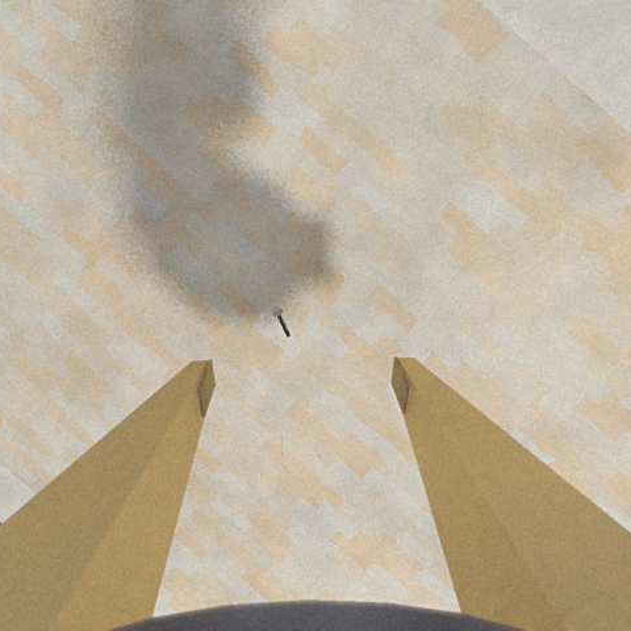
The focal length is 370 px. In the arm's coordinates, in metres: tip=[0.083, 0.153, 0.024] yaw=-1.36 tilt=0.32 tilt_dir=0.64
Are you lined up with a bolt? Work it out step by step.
Bolt: pixel (281, 322)
Going straight down, the gripper lands at: (326, 315)
Gap right in the picture ≈ -0.028 m
Gap up in the picture ≈ -0.004 m
Picture right, in the arm's axes = (cos(yaw), sin(yaw)) = (cos(-1.36), sin(-1.36)) = (0.209, -0.978)
Picture up, in the arm's axes = (-sin(yaw), cos(yaw)) = (0.978, 0.209)
Move = gap right × picture right + gap up × picture up = -0.028 × (0.209, -0.978) + (-0.004) × (0.978, 0.209) = (-0.010, 0.027) m
New position = tip + move = (0.083, 0.153) + (-0.010, 0.027) = (0.073, 0.180) m
Distance to move = √((-0.010)² + 0.027²) = 0.029 m
Lined up (within 0.02 m)? 0.029 ≥ 0.02, so no
